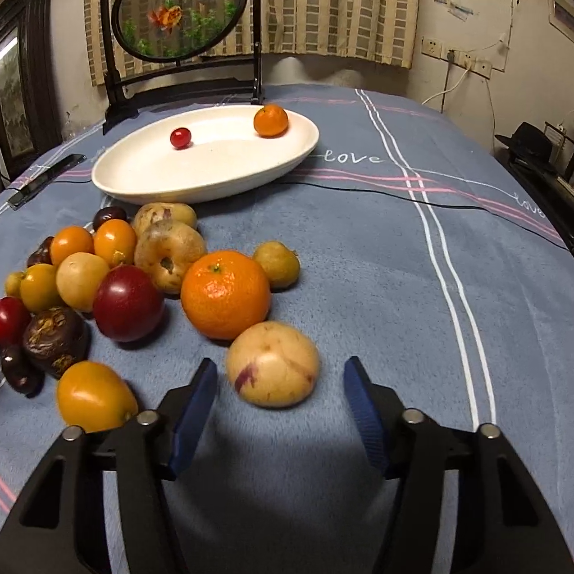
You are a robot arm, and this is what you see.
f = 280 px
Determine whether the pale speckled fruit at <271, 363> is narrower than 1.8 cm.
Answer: nope
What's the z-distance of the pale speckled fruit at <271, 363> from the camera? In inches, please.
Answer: 4.2 in
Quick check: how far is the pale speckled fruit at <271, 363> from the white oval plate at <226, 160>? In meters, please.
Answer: 0.246 m
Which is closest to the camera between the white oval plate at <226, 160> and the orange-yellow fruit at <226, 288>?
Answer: the orange-yellow fruit
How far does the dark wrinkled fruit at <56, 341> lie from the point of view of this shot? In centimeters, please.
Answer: 11.4 cm
